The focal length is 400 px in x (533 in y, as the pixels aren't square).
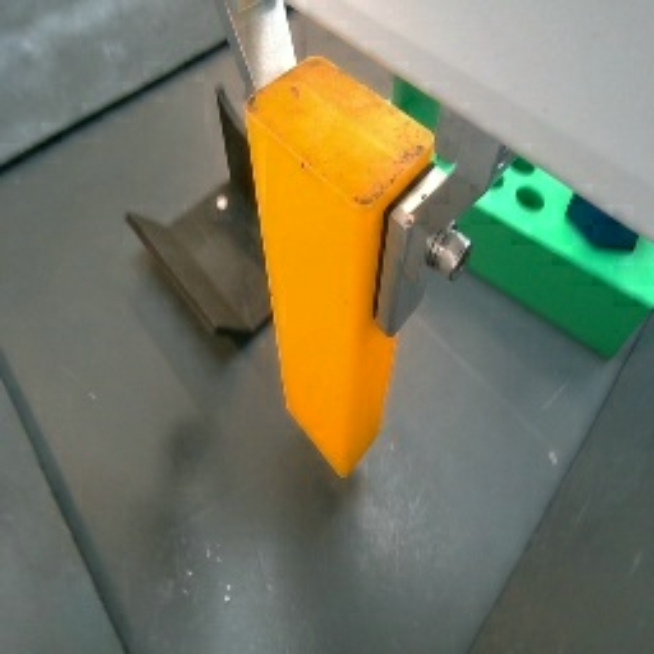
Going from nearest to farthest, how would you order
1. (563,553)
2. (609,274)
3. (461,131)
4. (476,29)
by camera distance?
(476,29) → (461,131) → (563,553) → (609,274)

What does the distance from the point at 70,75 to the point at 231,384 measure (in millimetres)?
332

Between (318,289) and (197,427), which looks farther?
(197,427)

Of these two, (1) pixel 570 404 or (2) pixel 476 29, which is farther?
(1) pixel 570 404

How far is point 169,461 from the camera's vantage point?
0.864ft

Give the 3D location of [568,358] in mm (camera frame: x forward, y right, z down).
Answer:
(297, 187, 18)

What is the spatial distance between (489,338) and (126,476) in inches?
10.59

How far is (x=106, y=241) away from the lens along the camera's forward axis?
35.1 cm

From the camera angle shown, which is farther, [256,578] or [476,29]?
[256,578]

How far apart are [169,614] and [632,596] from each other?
236mm

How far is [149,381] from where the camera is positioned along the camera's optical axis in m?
0.290

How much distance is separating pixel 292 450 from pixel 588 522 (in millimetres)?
176

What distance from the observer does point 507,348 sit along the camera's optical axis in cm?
30.1

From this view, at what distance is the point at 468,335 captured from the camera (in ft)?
1.006

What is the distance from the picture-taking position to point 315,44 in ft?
1.636

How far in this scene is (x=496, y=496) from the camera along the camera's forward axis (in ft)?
0.828

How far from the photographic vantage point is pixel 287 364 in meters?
0.203

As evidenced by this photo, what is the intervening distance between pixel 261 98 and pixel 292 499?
0.187m

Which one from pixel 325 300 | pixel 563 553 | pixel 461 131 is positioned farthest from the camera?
pixel 563 553

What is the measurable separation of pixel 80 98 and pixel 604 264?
499 mm

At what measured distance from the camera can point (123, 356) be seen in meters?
0.299

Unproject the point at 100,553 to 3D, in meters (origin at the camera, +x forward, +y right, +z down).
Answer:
(0.239, -0.132, 0.103)

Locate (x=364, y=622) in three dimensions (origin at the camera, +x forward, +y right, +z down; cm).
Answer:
(22.3, 2.5, 12.5)
